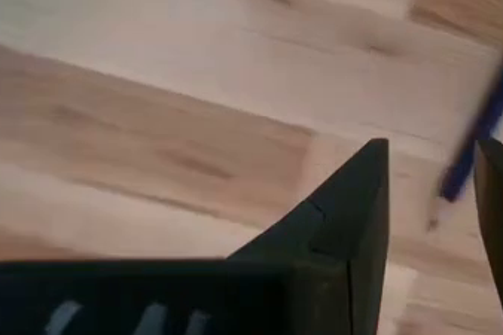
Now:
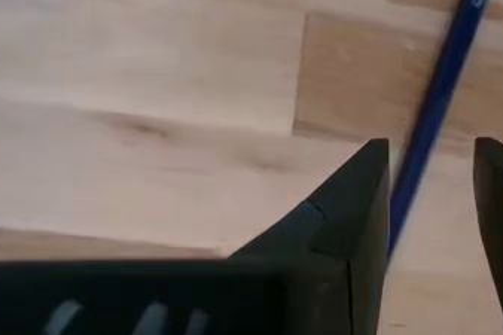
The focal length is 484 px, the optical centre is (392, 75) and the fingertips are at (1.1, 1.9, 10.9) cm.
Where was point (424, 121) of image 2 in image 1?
out of view
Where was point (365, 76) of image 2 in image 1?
out of view
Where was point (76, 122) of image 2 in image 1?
out of view
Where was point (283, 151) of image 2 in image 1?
[395, 35]
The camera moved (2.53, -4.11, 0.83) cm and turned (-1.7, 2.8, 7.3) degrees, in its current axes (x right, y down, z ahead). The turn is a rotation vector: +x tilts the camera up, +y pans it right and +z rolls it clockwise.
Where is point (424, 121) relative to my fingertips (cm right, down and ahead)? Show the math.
In image 1: out of view, so can't triangulate
Estimated depth ~ 14.6 cm
Right of the camera = (x - centre x) * depth / focal length = (424 - 392) * 14.6 / 484 = 1.0 cm
Down from the camera = (y - centre y) * depth / focal length = (121 - 75) * 14.6 / 484 = 1.4 cm
From the fingertips = (right, down, depth) - fingertips = (1.0, 1.4, 14.6) - (1.1, 1.9, 10.9) = (-0.1, -0.5, 3.7) cm
Between the fingers? no
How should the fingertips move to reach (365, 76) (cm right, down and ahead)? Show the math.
In image 1: out of view, so can't triangulate
Estimated depth ~ 14.3 cm
Right of the camera = (x - centre x) * depth / focal length = (365 - 392) * 14.3 / 484 = -0.8 cm
Down from the camera = (y - centre y) * depth / focal length = (76 - 75) * 14.3 / 484 = 0.0 cm
From the fingertips = (right, down, depth) - fingertips = (-0.8, 0.0, 14.3) - (1.1, 1.9, 10.9) = (-1.9, -1.9, 3.4) cm
Between the fingers? no
